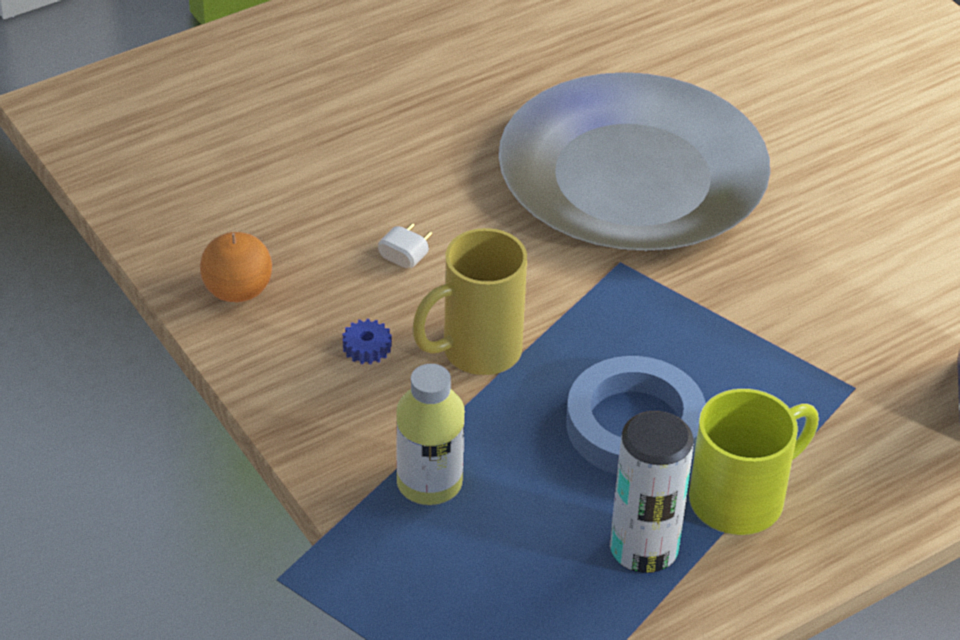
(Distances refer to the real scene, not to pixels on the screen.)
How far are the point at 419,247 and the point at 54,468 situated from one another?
94.5 cm

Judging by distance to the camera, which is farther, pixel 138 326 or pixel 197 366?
pixel 138 326

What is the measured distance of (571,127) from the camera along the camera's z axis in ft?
6.724

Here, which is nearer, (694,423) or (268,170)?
(694,423)

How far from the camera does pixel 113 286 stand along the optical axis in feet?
9.585

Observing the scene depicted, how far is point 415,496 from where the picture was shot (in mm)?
1723

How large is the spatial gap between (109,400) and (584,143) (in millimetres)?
967

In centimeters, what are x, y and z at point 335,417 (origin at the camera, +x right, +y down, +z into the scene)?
(-11.8, 8.0, 179.2)

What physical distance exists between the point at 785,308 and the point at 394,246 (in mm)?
344

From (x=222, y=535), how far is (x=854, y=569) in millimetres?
1109

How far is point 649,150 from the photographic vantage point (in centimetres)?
203.4

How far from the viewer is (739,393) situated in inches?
67.04

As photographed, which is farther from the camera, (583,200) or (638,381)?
(583,200)

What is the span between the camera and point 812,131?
81.31 inches

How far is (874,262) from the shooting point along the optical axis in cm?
193.9

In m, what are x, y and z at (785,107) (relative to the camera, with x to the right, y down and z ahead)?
(0.292, -0.203, 2.090)

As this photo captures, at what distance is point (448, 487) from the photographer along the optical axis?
1719 millimetres
